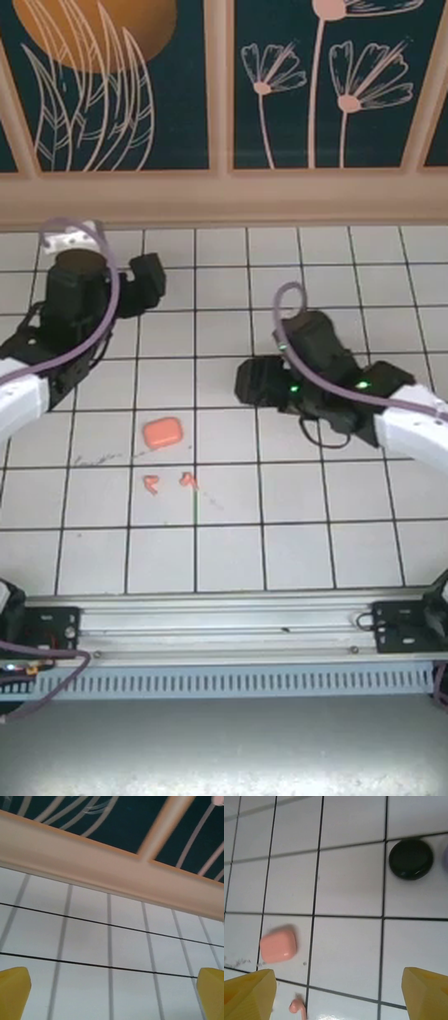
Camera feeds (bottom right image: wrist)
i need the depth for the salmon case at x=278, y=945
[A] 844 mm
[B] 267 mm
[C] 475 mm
[B] 267 mm
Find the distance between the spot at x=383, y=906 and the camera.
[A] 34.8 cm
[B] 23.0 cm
[B] 23.0 cm
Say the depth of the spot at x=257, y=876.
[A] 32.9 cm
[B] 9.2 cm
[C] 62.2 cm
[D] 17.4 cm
[A] 32.9 cm
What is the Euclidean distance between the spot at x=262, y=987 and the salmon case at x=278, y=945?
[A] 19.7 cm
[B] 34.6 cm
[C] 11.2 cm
[A] 19.7 cm
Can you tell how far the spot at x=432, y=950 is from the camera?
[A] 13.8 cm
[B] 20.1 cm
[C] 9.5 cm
[B] 20.1 cm
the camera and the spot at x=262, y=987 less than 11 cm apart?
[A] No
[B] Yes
[B] Yes
